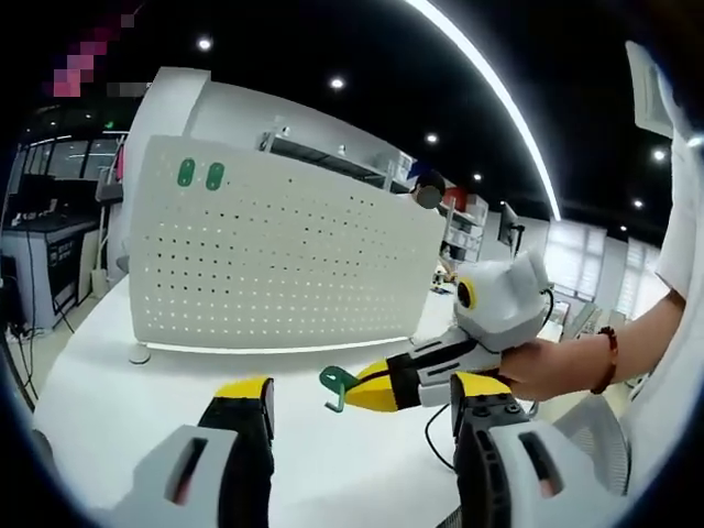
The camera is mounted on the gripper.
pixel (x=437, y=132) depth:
3.01m
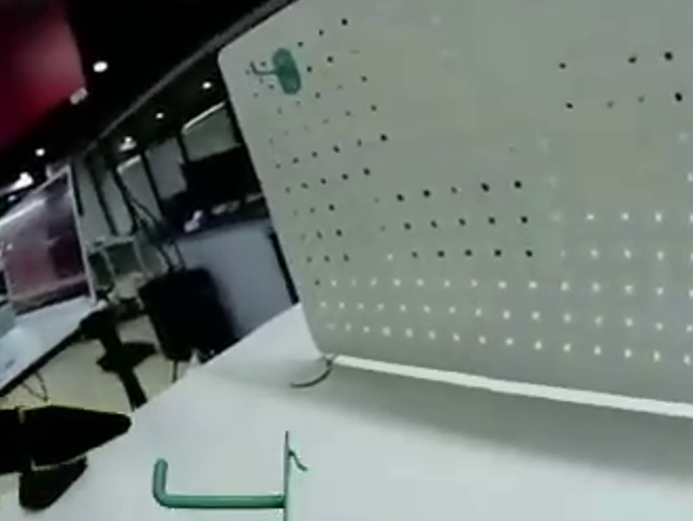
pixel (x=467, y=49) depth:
0.28m
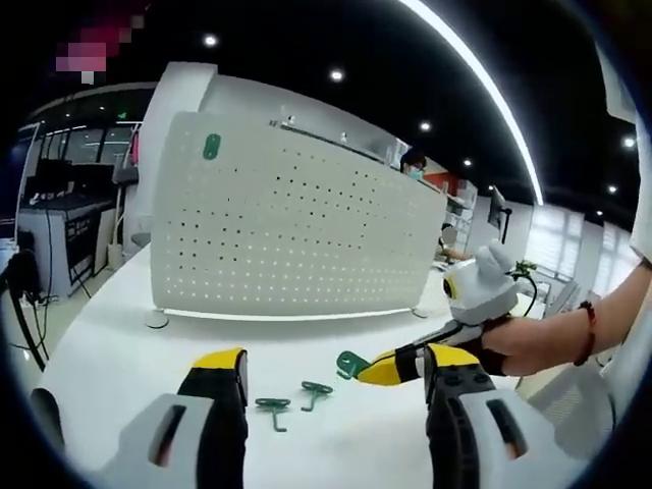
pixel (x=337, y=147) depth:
0.39m
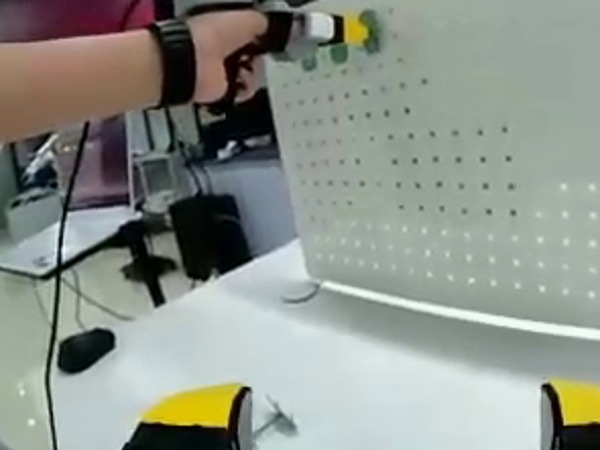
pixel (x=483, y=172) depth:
0.37m
